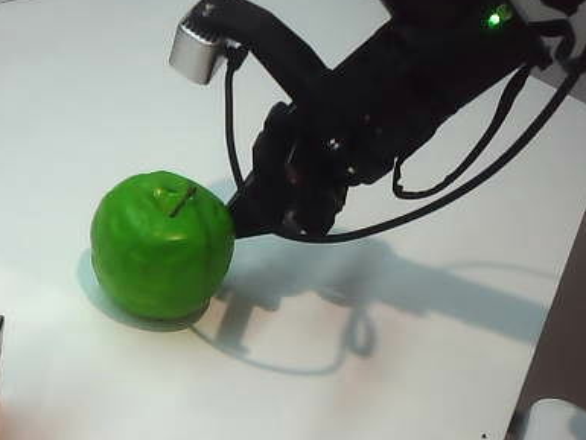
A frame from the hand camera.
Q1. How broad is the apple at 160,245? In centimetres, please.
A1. 7.8 centimeters

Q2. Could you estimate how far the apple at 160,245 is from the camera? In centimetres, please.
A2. 35.6 centimeters

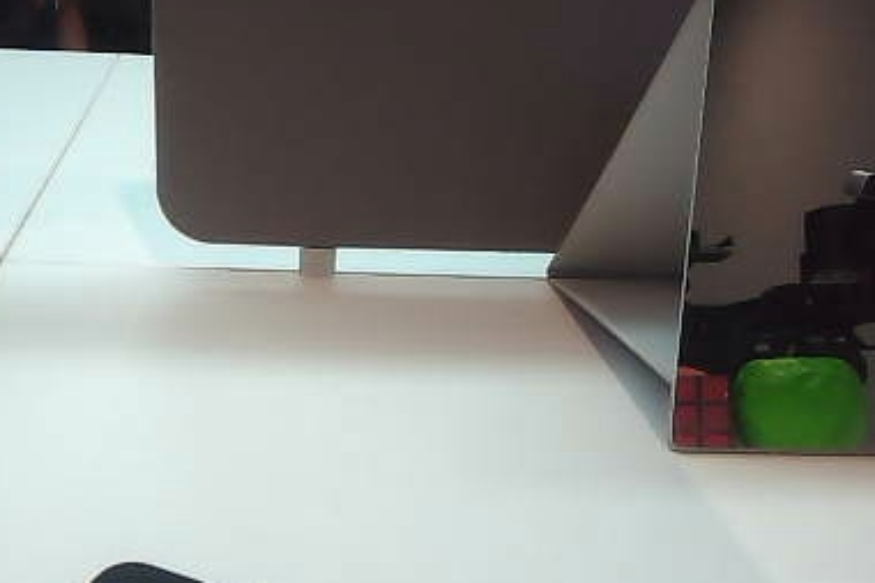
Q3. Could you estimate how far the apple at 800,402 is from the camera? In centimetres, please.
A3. 48.2 centimeters

